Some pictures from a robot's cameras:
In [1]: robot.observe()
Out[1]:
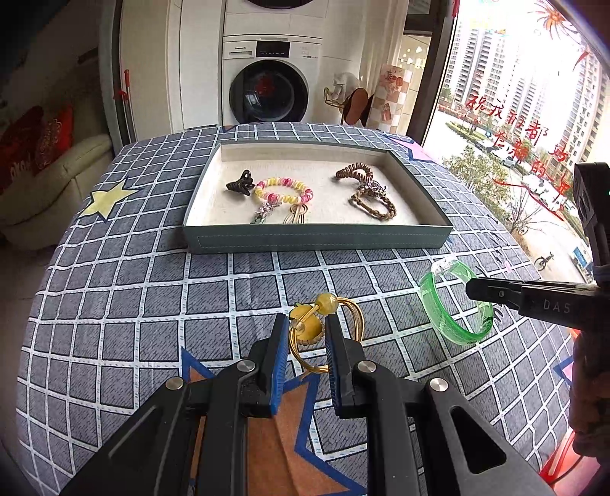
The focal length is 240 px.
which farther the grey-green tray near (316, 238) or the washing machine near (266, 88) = washing machine
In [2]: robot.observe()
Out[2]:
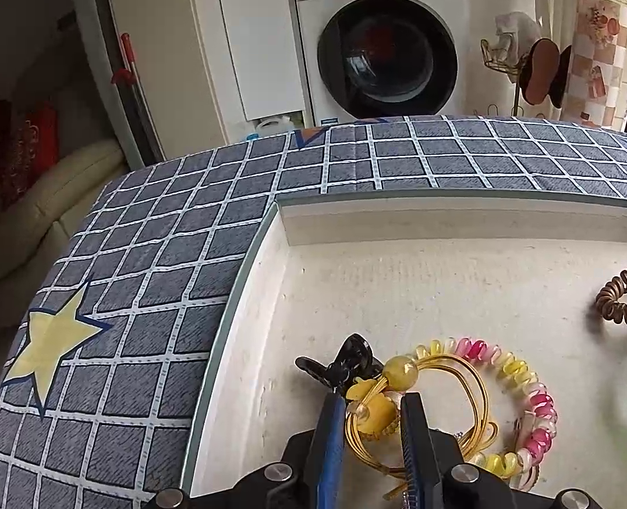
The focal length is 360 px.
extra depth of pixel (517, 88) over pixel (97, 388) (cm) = 85.3
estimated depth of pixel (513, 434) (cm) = 11.1
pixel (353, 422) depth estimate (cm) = 11.6
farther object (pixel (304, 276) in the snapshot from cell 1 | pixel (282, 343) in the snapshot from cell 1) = pixel (304, 276) in the snapshot from cell 1
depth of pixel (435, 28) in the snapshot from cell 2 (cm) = 90.9
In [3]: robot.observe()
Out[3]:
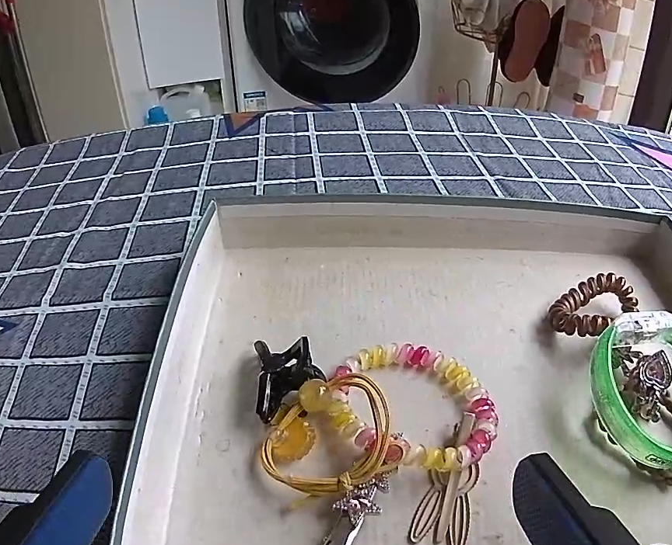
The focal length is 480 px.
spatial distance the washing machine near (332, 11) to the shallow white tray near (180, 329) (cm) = 118.1
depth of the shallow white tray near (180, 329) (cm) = 20.2
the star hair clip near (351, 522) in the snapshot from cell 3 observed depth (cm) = 15.3
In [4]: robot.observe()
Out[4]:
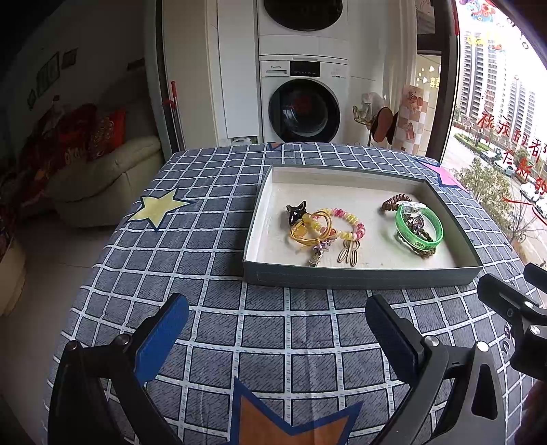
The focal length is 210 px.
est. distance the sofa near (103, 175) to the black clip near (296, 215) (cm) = 106.6
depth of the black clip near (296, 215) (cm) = 26.9
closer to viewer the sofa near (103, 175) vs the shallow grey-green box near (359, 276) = shallow grey-green box
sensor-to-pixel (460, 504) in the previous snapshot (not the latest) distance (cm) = 16.2
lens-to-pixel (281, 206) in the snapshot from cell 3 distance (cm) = 26.5
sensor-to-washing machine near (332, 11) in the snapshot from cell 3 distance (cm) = 113.6
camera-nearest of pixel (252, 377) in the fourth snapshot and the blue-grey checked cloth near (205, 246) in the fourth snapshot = pixel (252, 377) in the fourth snapshot
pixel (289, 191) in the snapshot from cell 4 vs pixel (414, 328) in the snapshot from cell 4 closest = pixel (414, 328) in the snapshot from cell 4
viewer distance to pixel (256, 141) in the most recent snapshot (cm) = 145.6
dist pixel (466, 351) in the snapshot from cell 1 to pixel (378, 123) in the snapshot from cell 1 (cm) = 119.0
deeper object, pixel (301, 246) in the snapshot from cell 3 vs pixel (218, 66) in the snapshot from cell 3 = pixel (218, 66) in the snapshot from cell 3
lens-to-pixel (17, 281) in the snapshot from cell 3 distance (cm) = 26.4
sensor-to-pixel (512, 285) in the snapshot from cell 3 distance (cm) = 25.5
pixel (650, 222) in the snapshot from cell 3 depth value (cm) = 26.6
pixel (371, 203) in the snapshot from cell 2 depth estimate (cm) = 20.6
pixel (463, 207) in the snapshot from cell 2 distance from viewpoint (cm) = 19.6
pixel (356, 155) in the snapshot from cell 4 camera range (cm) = 46.0
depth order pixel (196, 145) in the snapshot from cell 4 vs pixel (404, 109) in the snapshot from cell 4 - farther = pixel (196, 145) in the snapshot from cell 4
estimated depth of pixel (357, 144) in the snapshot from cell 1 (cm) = 45.9
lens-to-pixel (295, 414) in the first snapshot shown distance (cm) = 13.4
